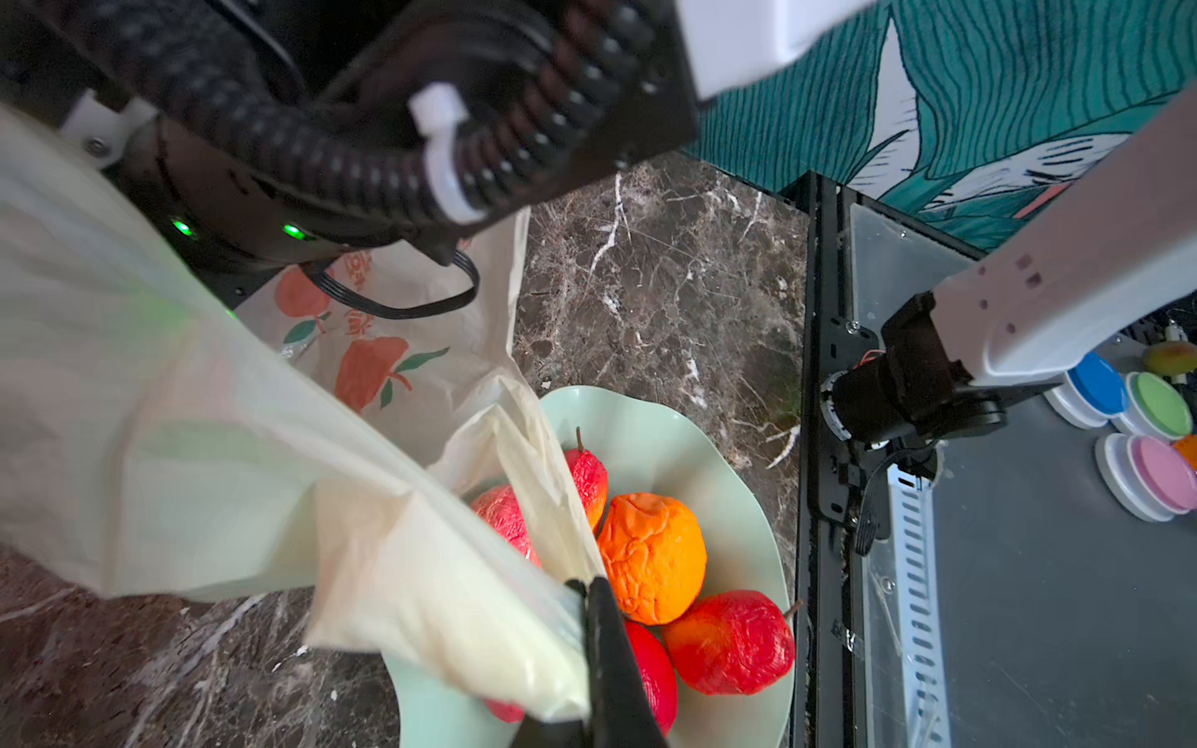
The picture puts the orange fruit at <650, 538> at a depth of 9.4 inches.
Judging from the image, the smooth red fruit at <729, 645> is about 2.6 inches long.
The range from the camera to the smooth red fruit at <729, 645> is 8.5 inches.
